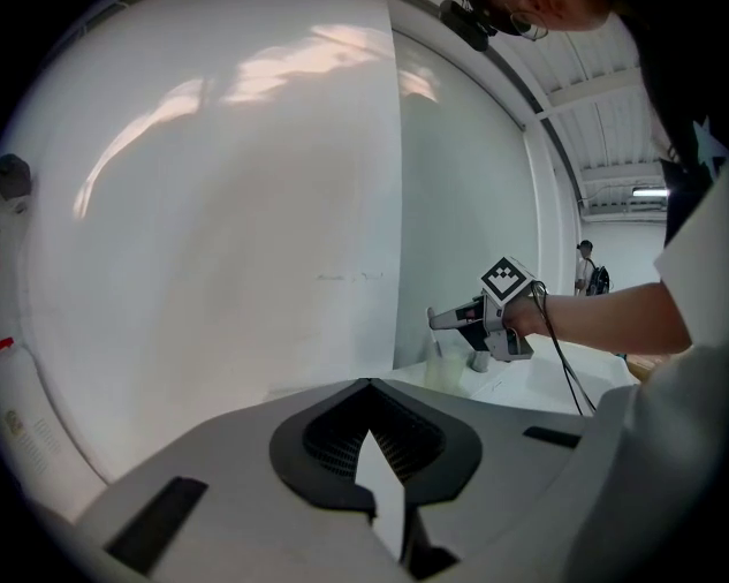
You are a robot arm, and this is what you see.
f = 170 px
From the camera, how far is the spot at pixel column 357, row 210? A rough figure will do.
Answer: 11 in
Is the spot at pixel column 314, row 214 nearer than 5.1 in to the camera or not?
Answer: No
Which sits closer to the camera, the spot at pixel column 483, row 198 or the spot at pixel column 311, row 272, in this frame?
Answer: The spot at pixel column 311, row 272
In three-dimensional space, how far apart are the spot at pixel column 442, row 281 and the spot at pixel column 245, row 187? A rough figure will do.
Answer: 24 in
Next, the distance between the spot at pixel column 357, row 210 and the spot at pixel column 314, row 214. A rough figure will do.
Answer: 3 in
